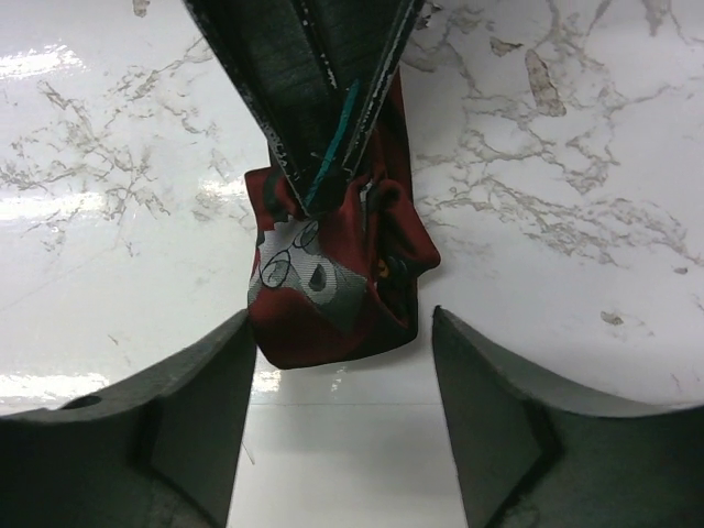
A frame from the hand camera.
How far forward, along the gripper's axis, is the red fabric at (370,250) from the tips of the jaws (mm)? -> 7 mm or so.
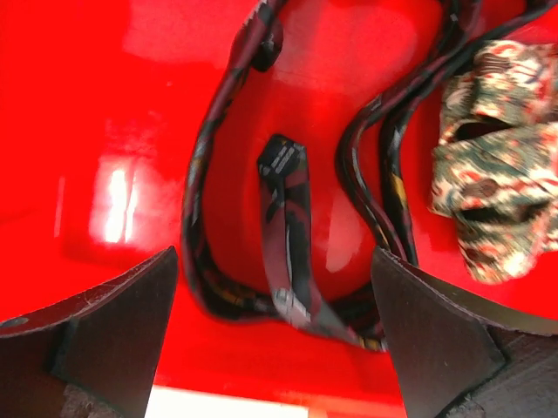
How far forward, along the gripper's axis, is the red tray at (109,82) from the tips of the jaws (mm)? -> 111 mm or so.
